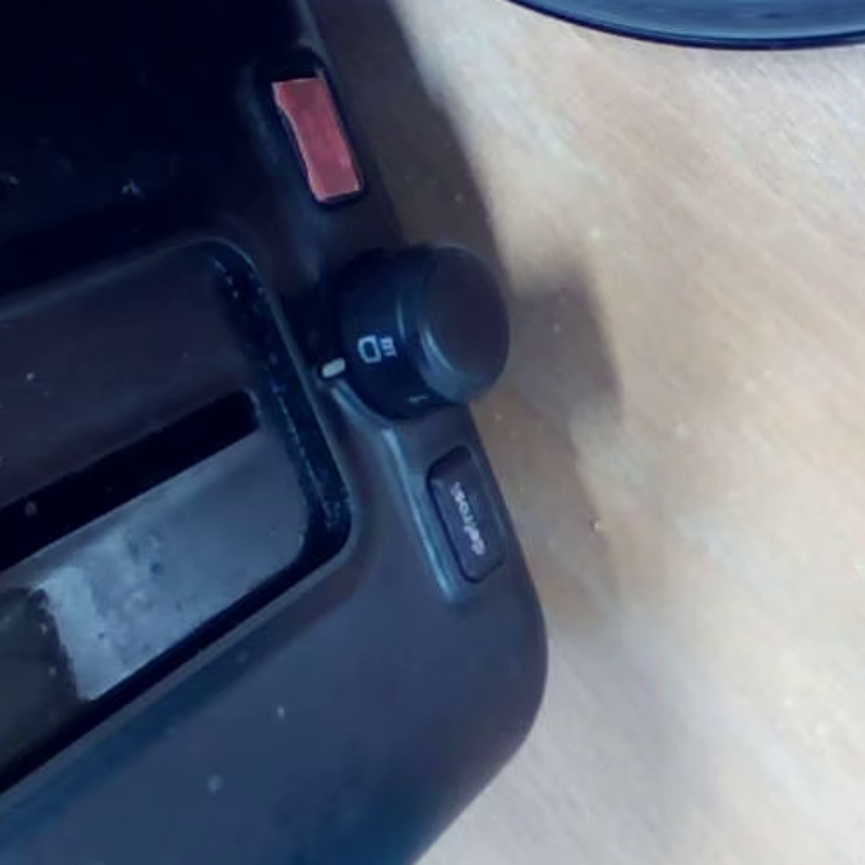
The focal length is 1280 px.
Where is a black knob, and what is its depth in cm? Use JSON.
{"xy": [422, 307], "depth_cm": 26.6}
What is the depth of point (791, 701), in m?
0.338
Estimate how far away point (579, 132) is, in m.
0.307
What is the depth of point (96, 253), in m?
0.227
